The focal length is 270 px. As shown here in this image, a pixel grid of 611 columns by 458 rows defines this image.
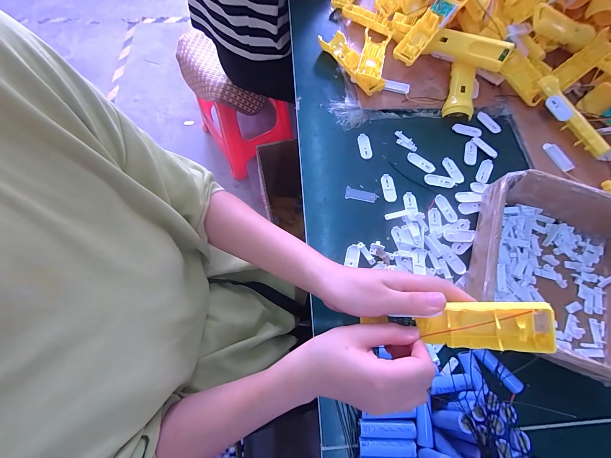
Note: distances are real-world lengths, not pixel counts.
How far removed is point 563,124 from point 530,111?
0.183ft

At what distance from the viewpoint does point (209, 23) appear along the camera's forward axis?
0.73 m

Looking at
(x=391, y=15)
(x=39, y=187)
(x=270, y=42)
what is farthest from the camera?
(x=270, y=42)

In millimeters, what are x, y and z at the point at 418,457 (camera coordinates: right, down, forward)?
(127, 255, 299)

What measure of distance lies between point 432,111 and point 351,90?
0.517 feet

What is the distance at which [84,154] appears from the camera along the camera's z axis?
197 mm

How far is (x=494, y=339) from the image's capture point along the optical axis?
0.23 m

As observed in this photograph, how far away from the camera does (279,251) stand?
0.976 ft

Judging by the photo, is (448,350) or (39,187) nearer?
(39,187)

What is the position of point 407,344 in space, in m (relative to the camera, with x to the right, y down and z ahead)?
(0.091, 0.104, 0.241)

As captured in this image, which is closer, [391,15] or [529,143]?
[529,143]

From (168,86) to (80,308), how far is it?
168.2 centimetres

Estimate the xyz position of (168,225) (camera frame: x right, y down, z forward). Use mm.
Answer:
(-151, -4, 297)

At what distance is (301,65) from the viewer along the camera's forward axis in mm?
544

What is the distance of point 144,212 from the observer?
0.883 ft

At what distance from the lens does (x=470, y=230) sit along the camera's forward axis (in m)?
0.42

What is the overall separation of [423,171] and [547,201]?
0.18m

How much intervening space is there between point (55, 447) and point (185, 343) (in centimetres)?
14.5

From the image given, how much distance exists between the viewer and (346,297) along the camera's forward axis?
0.25 metres

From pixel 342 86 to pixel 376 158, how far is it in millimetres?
167

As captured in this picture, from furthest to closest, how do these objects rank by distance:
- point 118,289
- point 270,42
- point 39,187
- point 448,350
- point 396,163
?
1. point 270,42
2. point 396,163
3. point 448,350
4. point 118,289
5. point 39,187

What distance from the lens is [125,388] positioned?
0.22 metres

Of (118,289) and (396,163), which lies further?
(396,163)
